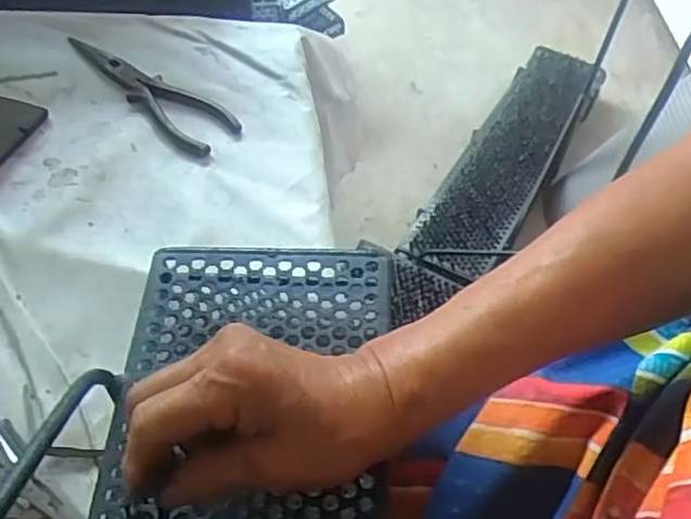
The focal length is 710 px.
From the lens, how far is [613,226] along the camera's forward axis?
1.054 feet

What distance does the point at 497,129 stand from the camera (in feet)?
4.246

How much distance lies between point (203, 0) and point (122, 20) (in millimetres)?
158

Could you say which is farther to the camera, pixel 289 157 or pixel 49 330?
pixel 289 157

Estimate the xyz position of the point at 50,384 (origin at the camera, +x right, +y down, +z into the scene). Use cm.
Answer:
(-18.9, 8.0, 45.5)

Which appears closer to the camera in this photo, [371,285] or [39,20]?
[371,285]

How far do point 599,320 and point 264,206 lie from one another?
0.962 ft

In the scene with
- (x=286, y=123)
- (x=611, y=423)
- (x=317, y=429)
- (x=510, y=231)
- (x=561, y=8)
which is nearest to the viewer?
(x=317, y=429)

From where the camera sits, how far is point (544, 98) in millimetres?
1329

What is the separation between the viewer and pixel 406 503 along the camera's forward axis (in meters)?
0.433

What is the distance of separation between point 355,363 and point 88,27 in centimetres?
49.0

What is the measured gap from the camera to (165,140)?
583 mm

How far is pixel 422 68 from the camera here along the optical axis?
155.6 centimetres

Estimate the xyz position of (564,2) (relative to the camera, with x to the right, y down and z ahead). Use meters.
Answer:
(0.512, -0.600, 1.660)

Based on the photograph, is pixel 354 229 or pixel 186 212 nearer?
pixel 186 212

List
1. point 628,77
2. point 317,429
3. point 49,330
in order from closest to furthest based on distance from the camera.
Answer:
1. point 317,429
2. point 49,330
3. point 628,77

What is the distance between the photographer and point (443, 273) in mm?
1108

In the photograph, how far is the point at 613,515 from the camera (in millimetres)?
322

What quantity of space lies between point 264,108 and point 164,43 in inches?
5.06

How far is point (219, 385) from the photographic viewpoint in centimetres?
28.4

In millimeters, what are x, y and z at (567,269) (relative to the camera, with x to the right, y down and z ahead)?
(100, 5, 318)

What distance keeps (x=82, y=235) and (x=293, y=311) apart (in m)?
0.198

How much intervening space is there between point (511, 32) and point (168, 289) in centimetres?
138.9
